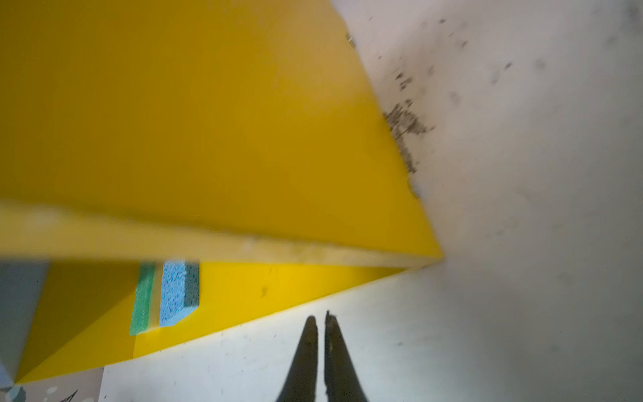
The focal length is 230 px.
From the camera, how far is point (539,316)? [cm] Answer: 8.5
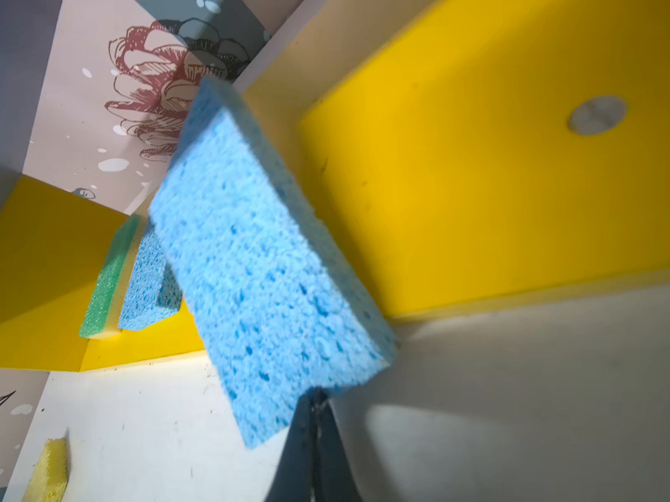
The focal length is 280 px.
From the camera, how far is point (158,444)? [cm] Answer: 17.1
